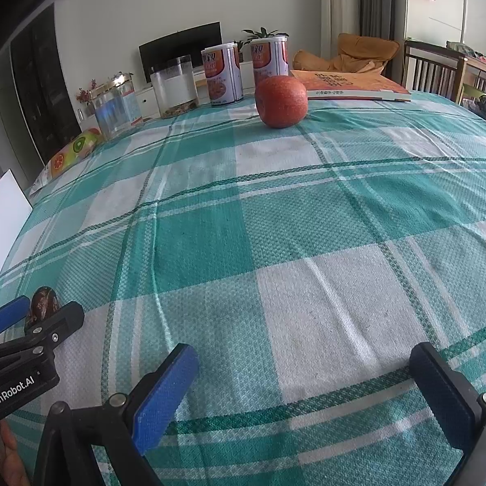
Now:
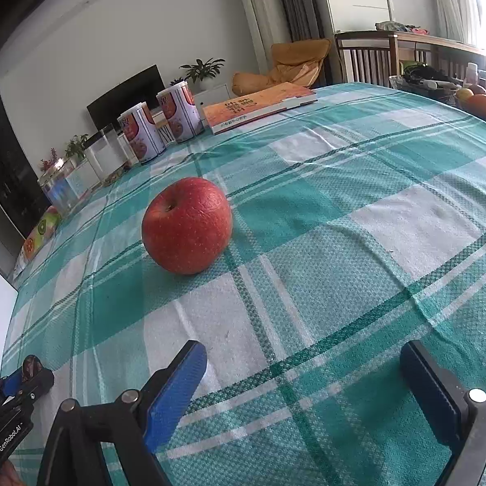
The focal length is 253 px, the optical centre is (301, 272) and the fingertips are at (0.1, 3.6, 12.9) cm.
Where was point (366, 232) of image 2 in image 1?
out of view
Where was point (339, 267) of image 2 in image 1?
[479, 269]
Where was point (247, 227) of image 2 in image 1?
[386, 203]
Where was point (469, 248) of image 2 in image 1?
out of view
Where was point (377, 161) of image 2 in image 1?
[484, 182]
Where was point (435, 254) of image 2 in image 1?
out of view
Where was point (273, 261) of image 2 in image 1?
[422, 247]
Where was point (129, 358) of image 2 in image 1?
[231, 321]
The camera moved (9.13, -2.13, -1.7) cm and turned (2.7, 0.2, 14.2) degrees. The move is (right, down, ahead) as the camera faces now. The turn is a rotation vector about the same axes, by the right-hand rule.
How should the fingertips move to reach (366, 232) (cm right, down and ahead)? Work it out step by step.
In image 1: out of view, so can't triangulate
Estimated depth ≈ 16.9 cm
Right of the camera ≈ 4.5 cm
Down from the camera ≈ -2.8 cm
Offset = (right, down, depth) − fingertips = (4.5, -2.8, 16.9) − (0.1, 3.6, 12.9) = (4.4, -6.4, 4.0) cm
Would closing now pinch that exact spot? no
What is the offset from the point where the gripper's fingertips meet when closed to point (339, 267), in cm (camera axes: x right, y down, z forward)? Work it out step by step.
In image 1: (479, 269)
Lens distortion: too large to triangulate
Estimated depth ≈ 15.6 cm
Right of the camera = (x − centre x) × depth / focal length = (339 − 301) × 15.6 / 253 = 2.3 cm
Down from the camera = (y − centre y) × depth / focal length = (267 − 272) × 15.6 / 253 = -0.3 cm
Offset = (right, down, depth) − fingertips = (2.3, -0.3, 15.6) − (0.1, 3.6, 12.9) = (2.2, -3.9, 2.7) cm
Would closing now pinch that exact spot? no
